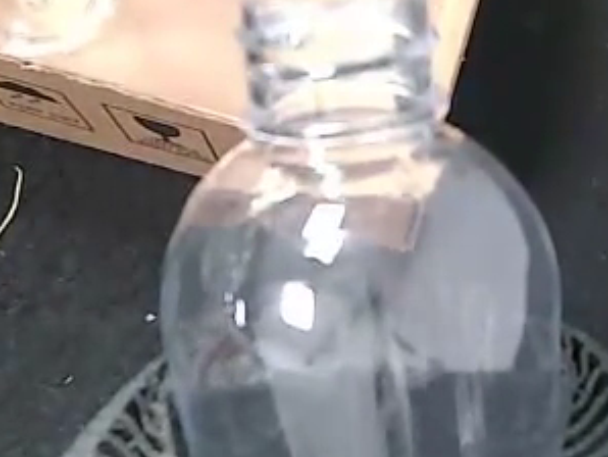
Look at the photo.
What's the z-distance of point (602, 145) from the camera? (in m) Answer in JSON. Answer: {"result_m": 0.234}
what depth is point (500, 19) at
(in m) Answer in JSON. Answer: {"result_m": 0.248}
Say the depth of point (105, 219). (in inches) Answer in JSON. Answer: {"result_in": 9.4}
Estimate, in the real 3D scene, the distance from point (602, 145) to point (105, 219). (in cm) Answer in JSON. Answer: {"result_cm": 12.8}
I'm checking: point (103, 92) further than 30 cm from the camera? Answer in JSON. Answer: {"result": false}
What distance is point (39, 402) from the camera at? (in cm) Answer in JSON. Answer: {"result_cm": 22.8}
